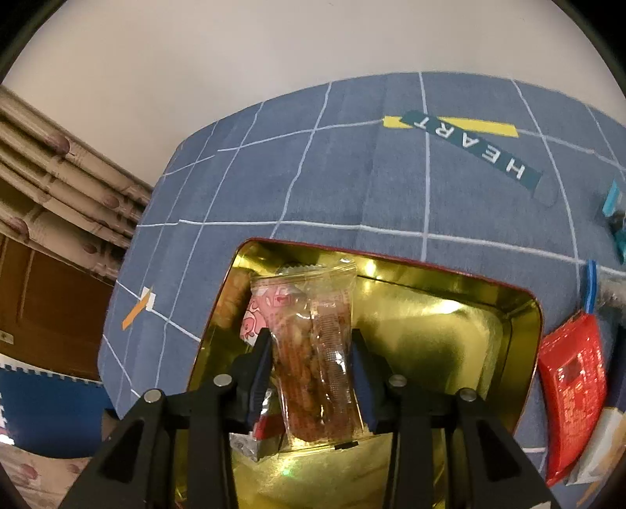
Determine whether the surface at (128, 262) or the surface at (371, 143) is closer to the camera.
the surface at (371, 143)
I want to know how far the surface at (197, 230) is from the surface at (244, 282).
6.2 inches
In terms of depth, which comes first from the camera: the surface at (244, 282) or the surface at (252, 178)?
the surface at (244, 282)
What is the distance between the camera and the surface at (117, 374)?
11.2 inches
